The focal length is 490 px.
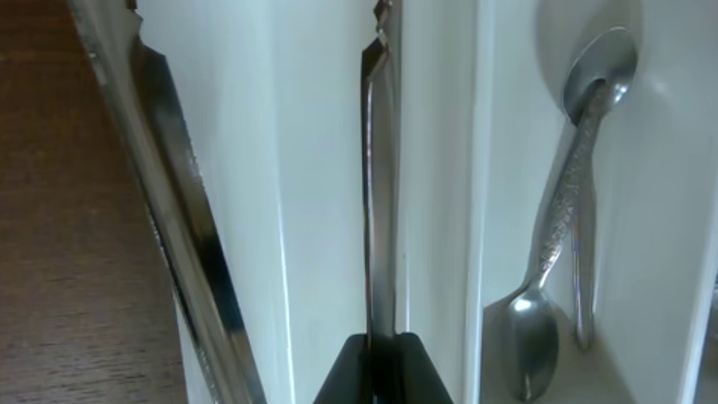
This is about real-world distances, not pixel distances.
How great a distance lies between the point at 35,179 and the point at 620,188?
0.22 metres

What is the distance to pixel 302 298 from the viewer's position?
0.696 feet

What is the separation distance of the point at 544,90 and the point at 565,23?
26 mm

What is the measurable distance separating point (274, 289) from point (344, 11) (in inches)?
4.49

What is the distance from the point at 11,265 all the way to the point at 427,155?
6.57 inches

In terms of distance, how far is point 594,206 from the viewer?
0.20 meters

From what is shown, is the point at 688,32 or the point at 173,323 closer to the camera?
the point at 688,32

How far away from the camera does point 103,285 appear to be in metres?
0.20

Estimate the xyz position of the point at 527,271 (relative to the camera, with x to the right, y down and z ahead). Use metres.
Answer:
(0.074, 0.031, 0.213)

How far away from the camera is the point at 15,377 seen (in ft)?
0.69

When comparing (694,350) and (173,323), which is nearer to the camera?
(694,350)

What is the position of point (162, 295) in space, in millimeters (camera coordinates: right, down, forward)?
(-79, 38, 205)

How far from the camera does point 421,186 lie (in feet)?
0.56

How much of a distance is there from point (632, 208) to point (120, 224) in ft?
0.65

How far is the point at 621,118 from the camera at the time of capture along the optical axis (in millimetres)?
182

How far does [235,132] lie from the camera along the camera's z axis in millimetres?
184

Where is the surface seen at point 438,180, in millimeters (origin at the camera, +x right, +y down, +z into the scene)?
(26, -7, 159)

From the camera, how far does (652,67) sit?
166 millimetres

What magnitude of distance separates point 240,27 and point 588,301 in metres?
0.18

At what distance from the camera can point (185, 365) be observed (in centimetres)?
21.2

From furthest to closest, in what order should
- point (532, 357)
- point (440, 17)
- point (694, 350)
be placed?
point (532, 357)
point (694, 350)
point (440, 17)

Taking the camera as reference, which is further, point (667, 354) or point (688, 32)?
point (667, 354)

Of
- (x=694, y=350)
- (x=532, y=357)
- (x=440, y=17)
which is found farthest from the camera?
(x=532, y=357)
